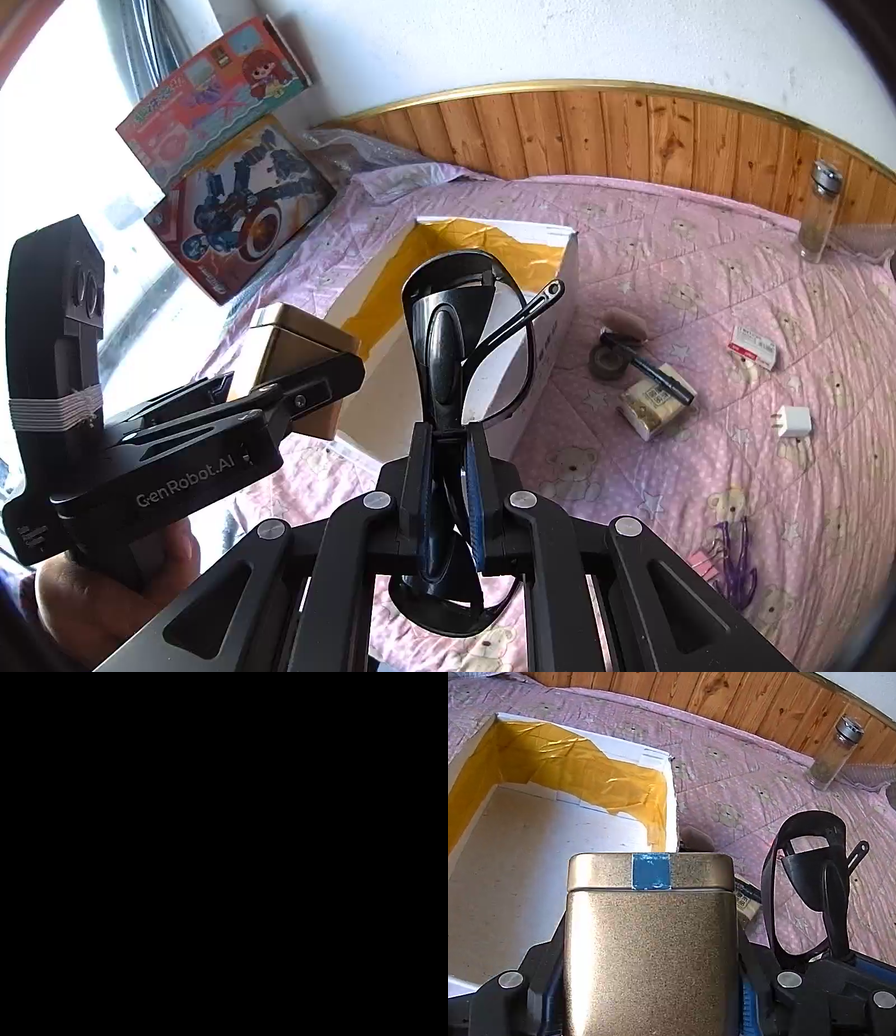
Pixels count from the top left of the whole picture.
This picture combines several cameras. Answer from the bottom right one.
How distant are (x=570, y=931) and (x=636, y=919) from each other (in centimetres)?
1.8

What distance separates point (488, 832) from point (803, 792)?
63.2 cm

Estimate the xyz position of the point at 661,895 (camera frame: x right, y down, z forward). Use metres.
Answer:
(-0.002, 0.011, 0.086)

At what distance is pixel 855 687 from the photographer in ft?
2.181

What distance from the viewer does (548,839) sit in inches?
15.57

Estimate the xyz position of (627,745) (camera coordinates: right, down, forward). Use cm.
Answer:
(-5.2, -12.8, 37.7)

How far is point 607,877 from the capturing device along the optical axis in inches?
3.44

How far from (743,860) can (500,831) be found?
1.130 feet

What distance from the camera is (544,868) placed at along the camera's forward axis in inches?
14.47

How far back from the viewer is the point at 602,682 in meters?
0.662

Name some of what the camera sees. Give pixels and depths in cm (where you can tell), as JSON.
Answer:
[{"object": "gold tin", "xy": [650, 950], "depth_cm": 8.2}, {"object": "glass bottle", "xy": [834, 754]}, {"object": "open white box", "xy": [541, 852], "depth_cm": 37.9}]

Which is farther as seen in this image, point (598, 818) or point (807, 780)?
point (807, 780)

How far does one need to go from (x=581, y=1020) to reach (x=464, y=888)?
310mm

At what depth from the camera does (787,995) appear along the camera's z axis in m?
0.074

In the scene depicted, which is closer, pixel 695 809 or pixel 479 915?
pixel 479 915

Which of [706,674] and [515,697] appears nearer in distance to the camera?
[515,697]

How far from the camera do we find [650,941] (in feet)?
0.272

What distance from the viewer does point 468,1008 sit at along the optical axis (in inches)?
2.60
